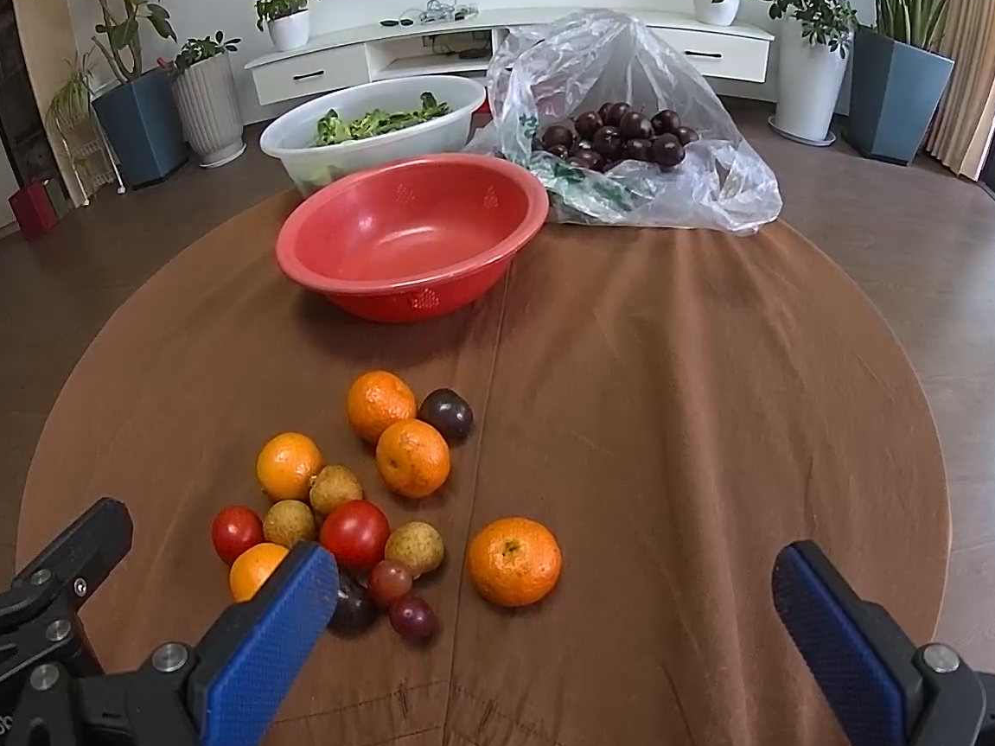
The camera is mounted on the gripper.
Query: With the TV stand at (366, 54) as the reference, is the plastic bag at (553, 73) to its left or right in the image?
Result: right
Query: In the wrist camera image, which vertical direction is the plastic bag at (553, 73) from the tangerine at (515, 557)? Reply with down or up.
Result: up
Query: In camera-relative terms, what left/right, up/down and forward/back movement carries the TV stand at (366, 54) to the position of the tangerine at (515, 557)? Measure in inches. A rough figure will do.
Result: right 27 in, down 54 in, back 56 in
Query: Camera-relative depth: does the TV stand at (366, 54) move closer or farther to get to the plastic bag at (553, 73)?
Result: closer
